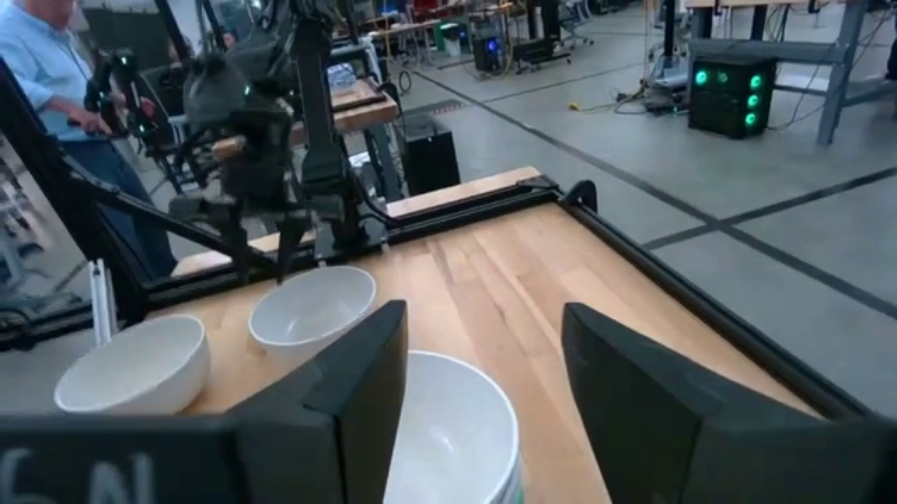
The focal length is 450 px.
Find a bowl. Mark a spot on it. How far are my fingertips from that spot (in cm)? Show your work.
Where the fingertips would meet: pixel (491, 325), depth ~ 10.9 cm
Bowl: pixel (147, 371), depth ~ 54.4 cm
Ahead = object depth - fingertip depth = 54.4 - 10.9 = 43.5 cm
Right of the fingertips ~ -37.4 cm
Down from the fingertips ~ 13.2 cm
Straight-line distance = sqrt(ahead**2 + right**2 + down**2) = sqrt(43.5**2 + (-37.4)**2 + 13.2**2) = 58.9 cm
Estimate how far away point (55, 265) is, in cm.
254.9
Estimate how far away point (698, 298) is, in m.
0.50
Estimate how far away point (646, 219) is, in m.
2.30
